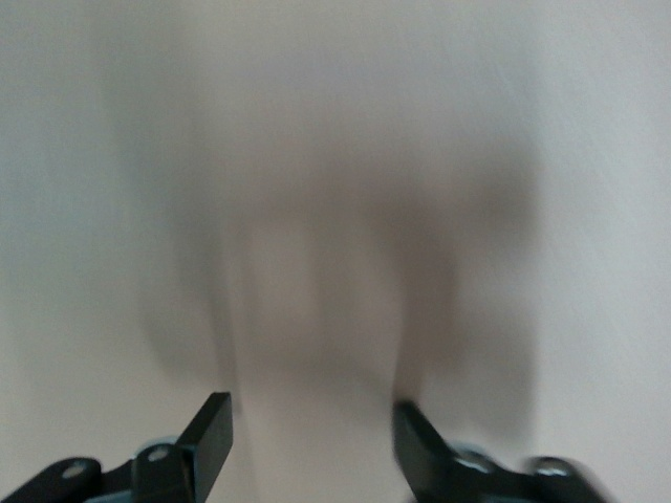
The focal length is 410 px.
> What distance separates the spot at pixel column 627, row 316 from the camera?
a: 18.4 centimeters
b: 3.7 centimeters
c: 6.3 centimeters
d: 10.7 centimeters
d
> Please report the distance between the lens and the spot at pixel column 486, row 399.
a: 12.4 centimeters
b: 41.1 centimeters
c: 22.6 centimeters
a
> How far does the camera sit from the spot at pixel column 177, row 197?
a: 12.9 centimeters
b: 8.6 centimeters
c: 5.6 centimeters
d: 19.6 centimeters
a
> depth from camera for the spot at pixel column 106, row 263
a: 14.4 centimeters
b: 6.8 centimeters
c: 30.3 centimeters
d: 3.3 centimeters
a
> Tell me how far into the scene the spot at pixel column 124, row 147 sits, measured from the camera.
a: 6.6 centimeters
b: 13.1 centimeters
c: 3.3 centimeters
b
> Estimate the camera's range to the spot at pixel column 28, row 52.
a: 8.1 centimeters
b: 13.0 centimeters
b
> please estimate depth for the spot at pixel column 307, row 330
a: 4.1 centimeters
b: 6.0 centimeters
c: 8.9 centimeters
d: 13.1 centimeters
d
